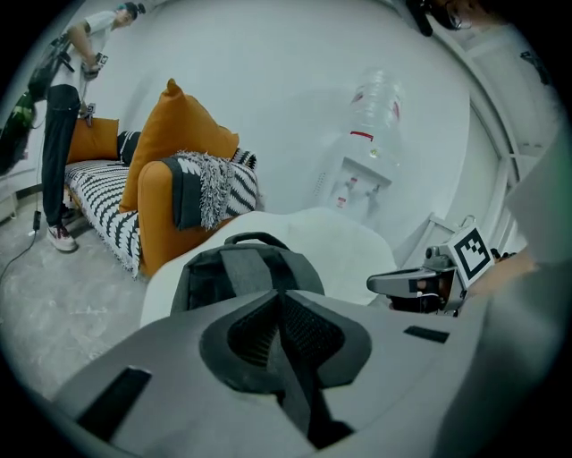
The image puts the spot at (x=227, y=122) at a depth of 72 centimeters.
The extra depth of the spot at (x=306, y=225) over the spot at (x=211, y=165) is 12 centimeters.
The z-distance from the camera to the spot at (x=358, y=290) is 42 centimeters.
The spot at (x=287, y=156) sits 78 centimeters from the camera.
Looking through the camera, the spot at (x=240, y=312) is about 7 centimeters away.
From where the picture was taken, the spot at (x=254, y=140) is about 76 centimeters away.
